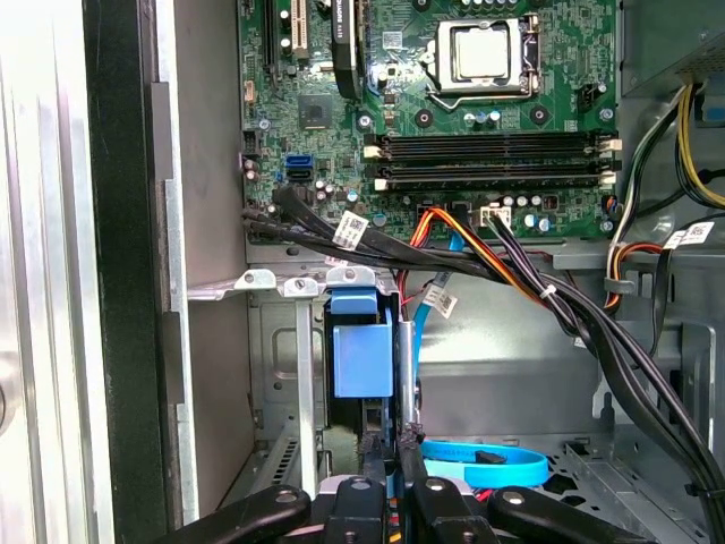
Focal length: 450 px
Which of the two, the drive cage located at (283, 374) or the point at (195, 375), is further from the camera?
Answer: The drive cage located at (283, 374), by depth.
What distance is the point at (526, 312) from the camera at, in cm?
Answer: 32 cm.
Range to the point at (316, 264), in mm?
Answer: The point at (316, 264) sits about 311 mm away.
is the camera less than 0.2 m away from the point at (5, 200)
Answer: nope
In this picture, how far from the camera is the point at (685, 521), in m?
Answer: Estimated at 0.23 m.
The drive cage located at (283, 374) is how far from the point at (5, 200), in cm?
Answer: Around 24 cm.
